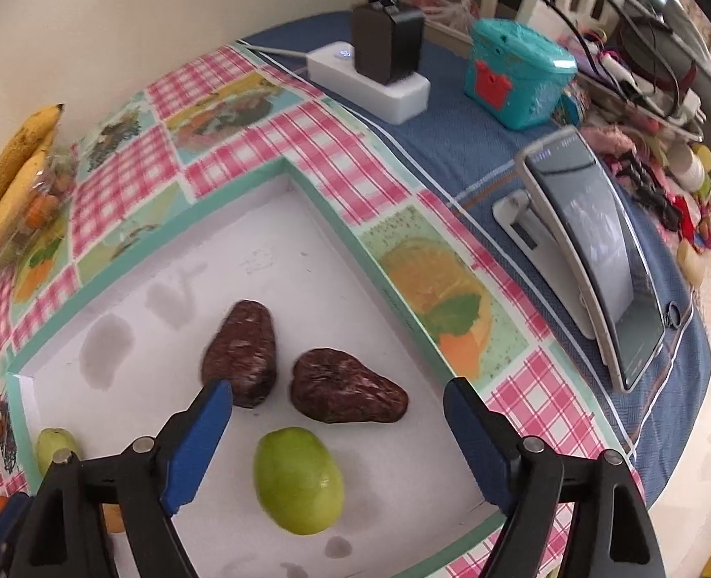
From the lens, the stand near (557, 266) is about 0.173 m away.
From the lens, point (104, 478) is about 0.047 m away.
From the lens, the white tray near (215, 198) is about 0.169 m away.
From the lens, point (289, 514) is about 0.099 m away.
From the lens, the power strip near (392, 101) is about 0.208 m away.
